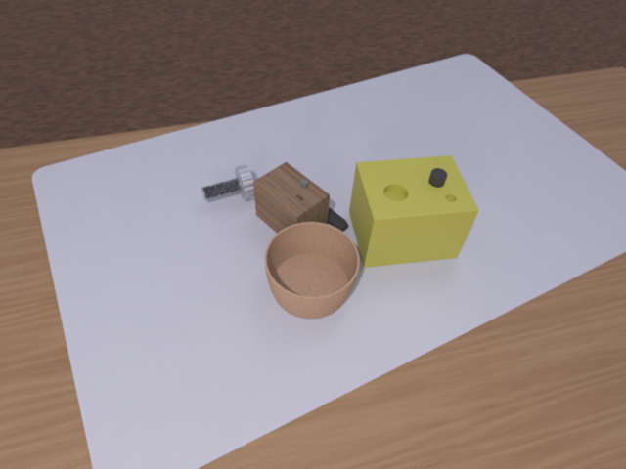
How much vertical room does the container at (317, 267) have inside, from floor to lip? 42 mm
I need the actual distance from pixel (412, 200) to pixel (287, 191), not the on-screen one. 125 mm
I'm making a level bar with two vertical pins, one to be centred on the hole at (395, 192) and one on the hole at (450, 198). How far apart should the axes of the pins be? 52 mm
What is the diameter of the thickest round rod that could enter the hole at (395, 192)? 24 mm
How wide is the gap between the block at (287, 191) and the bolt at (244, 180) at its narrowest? 12 mm
